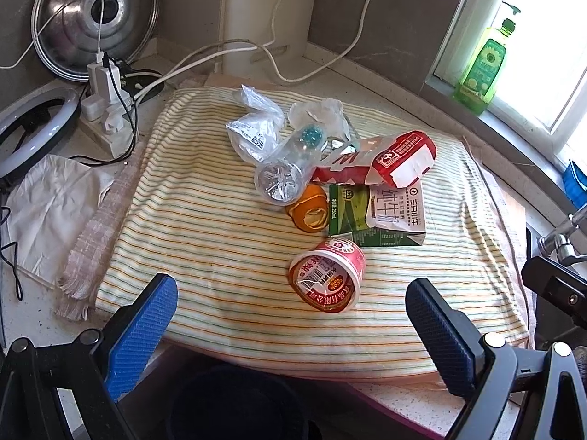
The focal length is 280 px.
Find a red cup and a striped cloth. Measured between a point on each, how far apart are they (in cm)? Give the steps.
Red cup: pixel (327, 275), depth: about 27.4 cm
Striped cloth: pixel (205, 240), depth: about 30.1 cm
Offset in the image plane: about 13.3 cm
Depth offset = 30.1 - 27.4 = 2.7 cm
Total distance = sqrt(offset in the image plane^2 + depth offset^2) = sqrt(13.3^2 + 2.7^2) = 13.6 cm
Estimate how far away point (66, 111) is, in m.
0.326
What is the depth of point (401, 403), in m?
0.228
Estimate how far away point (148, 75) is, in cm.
48.2
